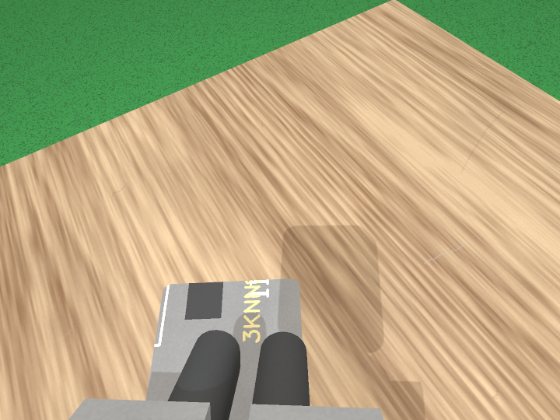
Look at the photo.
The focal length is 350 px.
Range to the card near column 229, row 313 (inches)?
Around 5.2 inches.
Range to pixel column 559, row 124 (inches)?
Around 6.8 inches.
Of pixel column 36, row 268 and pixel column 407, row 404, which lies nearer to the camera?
Pixel column 407, row 404.
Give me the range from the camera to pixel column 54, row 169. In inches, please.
Around 6.9 inches.
